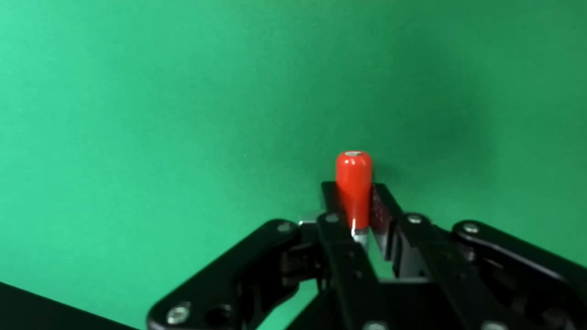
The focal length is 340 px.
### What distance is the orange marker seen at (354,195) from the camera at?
15.7 cm

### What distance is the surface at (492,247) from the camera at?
11.0 cm

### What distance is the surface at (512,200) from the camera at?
17.4 cm

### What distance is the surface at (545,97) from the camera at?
16.0 cm

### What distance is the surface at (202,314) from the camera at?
8.1 cm

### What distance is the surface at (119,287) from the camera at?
20.5 cm

